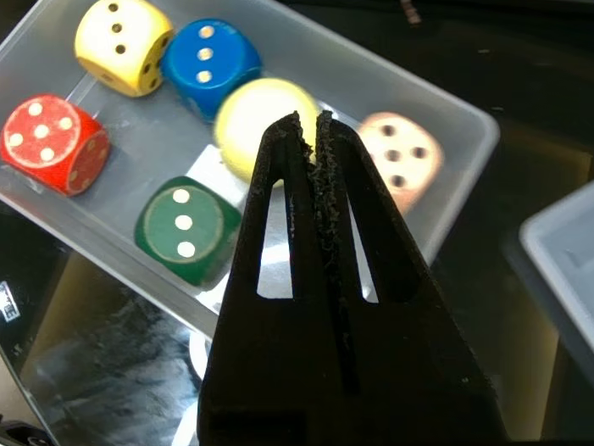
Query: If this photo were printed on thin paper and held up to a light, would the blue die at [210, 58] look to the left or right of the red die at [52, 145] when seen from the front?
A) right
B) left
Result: A) right
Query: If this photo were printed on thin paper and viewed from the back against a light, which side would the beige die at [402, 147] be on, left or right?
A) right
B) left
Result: B) left
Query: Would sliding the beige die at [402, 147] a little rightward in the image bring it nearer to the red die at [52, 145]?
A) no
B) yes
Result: A) no
